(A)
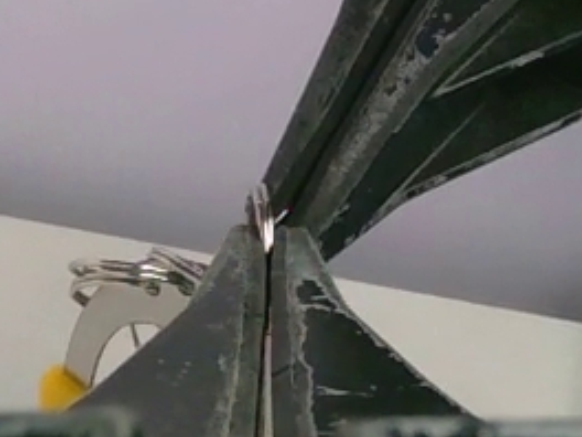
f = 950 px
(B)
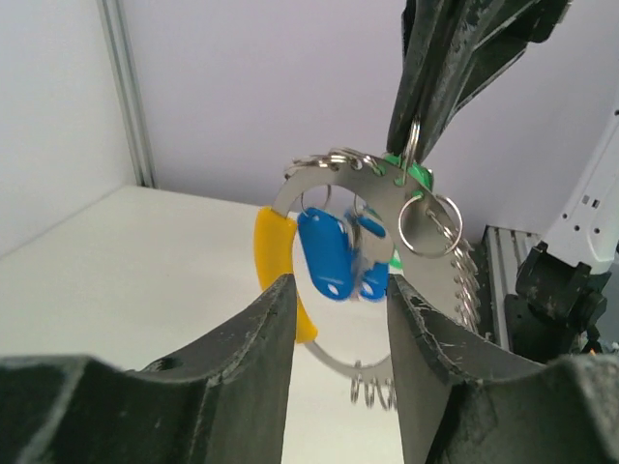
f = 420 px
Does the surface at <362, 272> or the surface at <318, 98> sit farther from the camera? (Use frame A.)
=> the surface at <362, 272>
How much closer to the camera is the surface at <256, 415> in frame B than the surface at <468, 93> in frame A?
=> 99 mm
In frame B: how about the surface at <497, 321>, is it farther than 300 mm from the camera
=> yes
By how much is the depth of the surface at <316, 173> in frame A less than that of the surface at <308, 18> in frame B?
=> 540 mm
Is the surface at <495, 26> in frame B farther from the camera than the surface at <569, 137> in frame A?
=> no
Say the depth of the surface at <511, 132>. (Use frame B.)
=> 679 mm
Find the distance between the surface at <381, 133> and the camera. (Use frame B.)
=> 752 mm
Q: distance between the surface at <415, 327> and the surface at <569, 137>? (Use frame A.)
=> 198 mm
